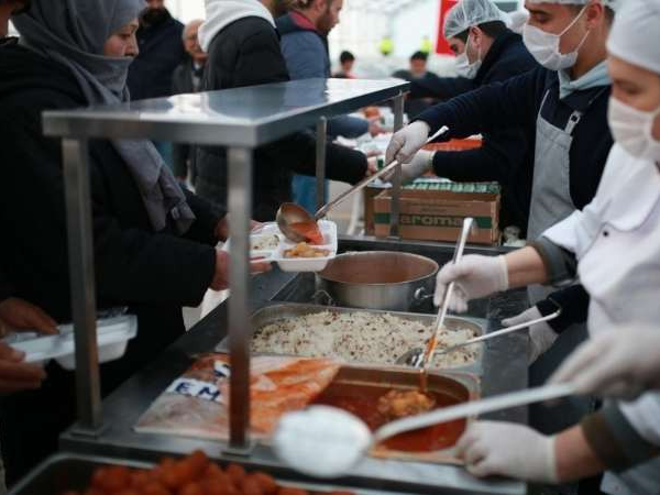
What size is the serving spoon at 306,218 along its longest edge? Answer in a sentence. That's around 0.38m.
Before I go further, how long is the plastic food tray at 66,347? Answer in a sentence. It's 0.20m long.
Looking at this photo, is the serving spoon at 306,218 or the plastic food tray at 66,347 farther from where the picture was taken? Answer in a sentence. My answer is the serving spoon.
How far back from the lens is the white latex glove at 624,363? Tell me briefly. 1.39m or so.
